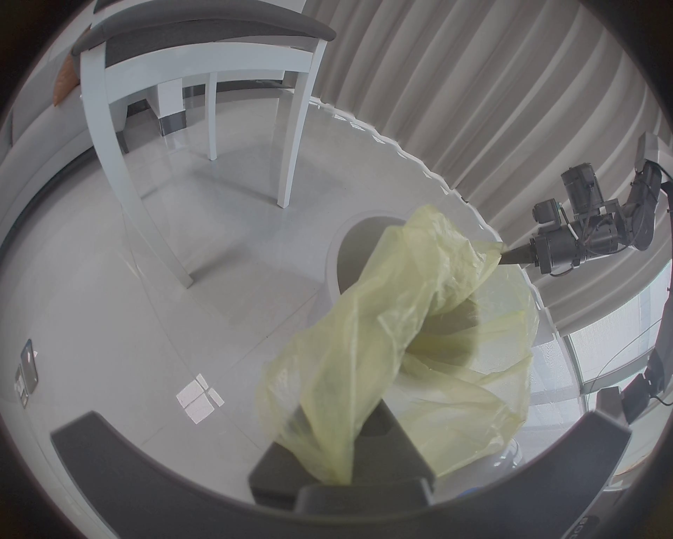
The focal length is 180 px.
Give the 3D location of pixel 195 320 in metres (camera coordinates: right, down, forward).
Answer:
(-0.284, 0.100, 0.300)

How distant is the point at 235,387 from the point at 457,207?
1356 millimetres

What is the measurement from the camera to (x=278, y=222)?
481 millimetres

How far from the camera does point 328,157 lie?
0.754 metres

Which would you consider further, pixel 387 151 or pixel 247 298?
pixel 387 151

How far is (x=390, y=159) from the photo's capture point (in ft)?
3.236

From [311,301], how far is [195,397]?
0.309m

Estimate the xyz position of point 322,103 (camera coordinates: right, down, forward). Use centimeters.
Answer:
(-12.3, -144.1, 121.9)

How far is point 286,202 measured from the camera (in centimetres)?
50.1

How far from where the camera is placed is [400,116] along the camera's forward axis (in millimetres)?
988

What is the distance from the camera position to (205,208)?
0.425 m

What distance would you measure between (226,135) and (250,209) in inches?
20.75

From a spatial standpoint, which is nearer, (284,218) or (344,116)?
(284,218)

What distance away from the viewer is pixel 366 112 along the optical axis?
1095mm

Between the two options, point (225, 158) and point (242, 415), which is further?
point (225, 158)

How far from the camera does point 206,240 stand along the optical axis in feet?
1.268

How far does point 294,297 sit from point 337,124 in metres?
1.267

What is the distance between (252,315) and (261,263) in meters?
0.126

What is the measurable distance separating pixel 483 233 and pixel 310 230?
114.1 cm

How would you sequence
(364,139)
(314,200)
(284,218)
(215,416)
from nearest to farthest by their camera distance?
(215,416) < (284,218) < (314,200) < (364,139)

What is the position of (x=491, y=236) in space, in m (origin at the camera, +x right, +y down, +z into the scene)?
(1.081, -0.239, 1.014)

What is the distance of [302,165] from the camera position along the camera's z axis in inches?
25.83

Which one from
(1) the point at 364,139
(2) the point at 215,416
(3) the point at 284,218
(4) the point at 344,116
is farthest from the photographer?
(4) the point at 344,116
